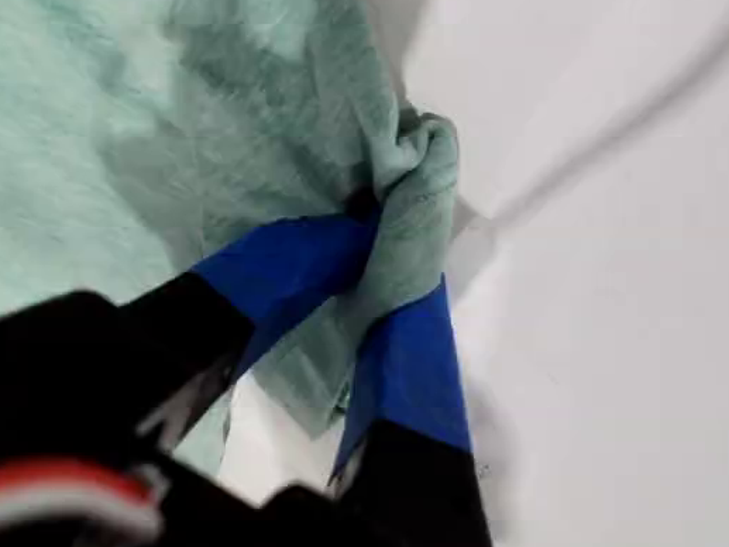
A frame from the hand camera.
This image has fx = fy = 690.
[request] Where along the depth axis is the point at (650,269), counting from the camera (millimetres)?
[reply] approximately 192 mm
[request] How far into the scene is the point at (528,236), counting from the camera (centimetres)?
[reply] approximately 19.6 cm
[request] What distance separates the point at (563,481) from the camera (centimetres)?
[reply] approximately 25.0 cm
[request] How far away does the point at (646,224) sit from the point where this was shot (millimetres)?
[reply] approximately 184 mm
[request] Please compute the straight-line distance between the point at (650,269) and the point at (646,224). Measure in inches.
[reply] approximately 0.6 in
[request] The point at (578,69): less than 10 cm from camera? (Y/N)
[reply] N
